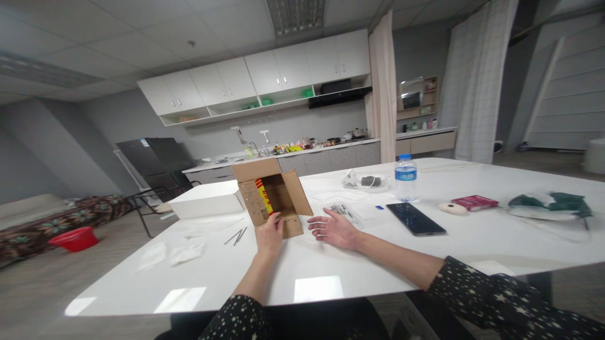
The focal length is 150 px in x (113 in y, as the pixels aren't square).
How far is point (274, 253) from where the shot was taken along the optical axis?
0.37 m

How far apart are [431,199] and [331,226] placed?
41.5 cm

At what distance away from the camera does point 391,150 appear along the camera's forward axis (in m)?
2.08

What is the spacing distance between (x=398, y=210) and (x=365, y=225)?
228 millimetres

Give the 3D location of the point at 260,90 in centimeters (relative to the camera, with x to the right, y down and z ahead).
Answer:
(-60.1, -156.9, 214.2)

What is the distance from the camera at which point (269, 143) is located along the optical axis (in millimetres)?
2772

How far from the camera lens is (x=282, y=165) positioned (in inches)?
95.29

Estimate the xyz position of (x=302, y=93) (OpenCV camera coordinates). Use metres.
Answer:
(0.012, -1.561, 2.216)

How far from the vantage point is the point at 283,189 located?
66.6 cm

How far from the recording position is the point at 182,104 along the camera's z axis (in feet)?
7.38

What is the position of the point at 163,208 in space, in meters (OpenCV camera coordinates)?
(-1.624, 0.564, 1.740)

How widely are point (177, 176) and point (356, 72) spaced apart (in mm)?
3703

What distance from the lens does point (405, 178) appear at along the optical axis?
50.4 cm

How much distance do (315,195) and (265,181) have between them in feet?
0.84

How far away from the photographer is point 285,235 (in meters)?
0.47

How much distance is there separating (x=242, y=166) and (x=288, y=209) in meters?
0.30

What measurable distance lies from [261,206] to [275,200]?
0.472 feet

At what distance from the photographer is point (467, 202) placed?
1.530ft
